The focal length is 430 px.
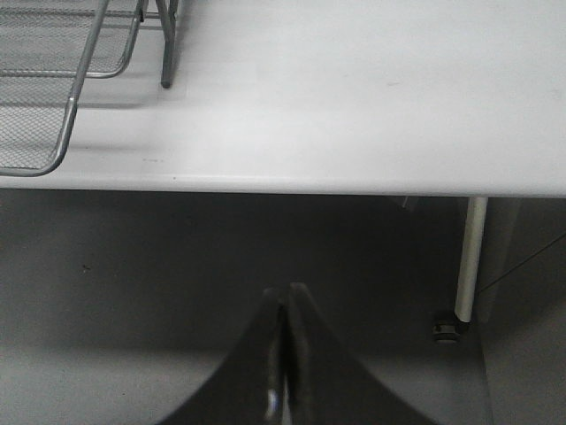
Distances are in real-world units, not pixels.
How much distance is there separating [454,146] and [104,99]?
36.7cm

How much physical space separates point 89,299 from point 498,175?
1.047 meters

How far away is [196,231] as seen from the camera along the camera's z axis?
1218mm

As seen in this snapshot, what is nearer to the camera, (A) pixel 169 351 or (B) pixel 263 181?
(B) pixel 263 181

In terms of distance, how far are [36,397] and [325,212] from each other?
0.850 meters

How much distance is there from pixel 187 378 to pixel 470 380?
2.206 ft

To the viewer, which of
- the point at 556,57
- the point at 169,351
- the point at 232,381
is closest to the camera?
the point at 232,381

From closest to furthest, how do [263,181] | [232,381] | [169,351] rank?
1. [232,381]
2. [263,181]
3. [169,351]

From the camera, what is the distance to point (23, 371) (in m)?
1.068

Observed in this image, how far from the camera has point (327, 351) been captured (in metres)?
0.080

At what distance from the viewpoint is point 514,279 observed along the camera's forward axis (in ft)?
2.672

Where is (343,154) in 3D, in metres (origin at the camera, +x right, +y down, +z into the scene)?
(0.064, -0.048, 0.437)

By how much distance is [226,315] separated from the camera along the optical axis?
1.125 meters

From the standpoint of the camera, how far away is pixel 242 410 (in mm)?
63

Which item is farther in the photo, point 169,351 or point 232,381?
point 169,351

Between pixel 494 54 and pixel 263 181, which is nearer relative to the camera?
pixel 263 181

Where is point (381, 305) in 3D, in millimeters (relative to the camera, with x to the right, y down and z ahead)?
(261, 267, 1125)

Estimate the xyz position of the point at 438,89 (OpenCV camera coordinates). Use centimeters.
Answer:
(17.0, -12.1, 47.2)

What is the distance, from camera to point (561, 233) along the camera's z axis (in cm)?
65.4

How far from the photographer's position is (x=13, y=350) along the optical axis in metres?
1.091

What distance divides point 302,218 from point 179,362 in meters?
0.490

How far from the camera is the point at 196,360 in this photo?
3.533 feet

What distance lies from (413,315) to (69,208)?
987 millimetres
